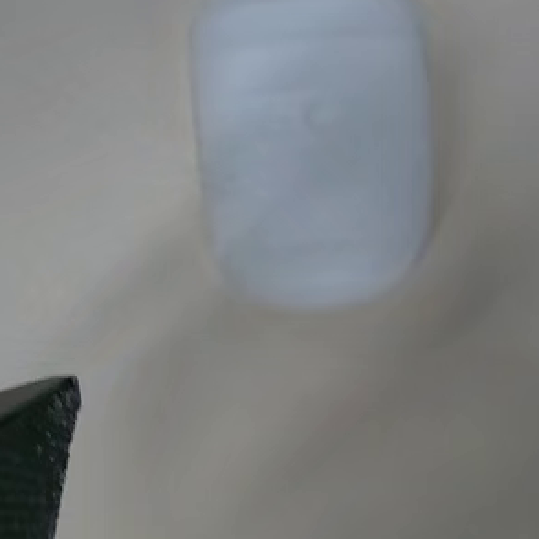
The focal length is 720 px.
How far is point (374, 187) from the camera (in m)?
0.13
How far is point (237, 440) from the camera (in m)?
0.14
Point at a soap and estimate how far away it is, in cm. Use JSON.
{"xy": [312, 123], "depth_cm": 12.4}
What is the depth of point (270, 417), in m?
0.14
